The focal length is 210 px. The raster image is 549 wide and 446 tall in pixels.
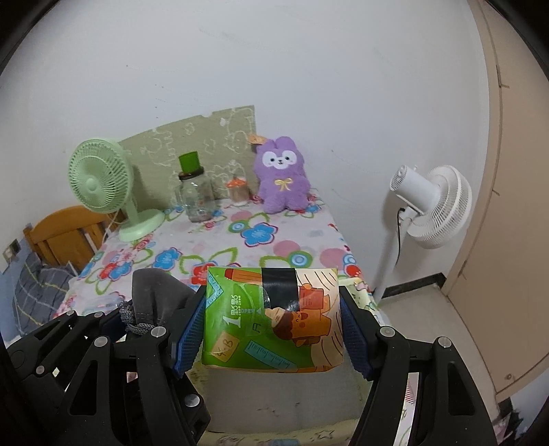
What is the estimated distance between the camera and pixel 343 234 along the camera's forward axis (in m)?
0.787

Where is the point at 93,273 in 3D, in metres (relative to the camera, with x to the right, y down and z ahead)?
(-0.487, 0.104, 0.412)

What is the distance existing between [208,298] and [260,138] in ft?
1.851

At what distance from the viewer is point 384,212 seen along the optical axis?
0.745 metres

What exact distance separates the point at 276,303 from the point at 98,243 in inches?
38.29

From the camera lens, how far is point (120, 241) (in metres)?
0.537

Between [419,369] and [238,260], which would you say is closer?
[419,369]

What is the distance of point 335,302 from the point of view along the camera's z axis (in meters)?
0.098

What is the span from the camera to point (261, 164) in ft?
1.782

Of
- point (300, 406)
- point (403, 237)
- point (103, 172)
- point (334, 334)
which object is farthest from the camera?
point (403, 237)

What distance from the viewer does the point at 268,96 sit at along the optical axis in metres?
0.512

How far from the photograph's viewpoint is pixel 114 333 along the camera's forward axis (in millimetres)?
95

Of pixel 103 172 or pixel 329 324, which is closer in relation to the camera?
pixel 329 324

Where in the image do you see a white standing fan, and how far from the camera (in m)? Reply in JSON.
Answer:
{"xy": [432, 205], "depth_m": 0.502}

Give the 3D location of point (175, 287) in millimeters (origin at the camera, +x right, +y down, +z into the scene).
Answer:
(-62, 33, 123)

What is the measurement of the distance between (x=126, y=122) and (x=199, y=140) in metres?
0.279

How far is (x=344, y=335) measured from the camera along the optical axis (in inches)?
3.53

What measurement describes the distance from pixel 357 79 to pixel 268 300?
0.685 meters
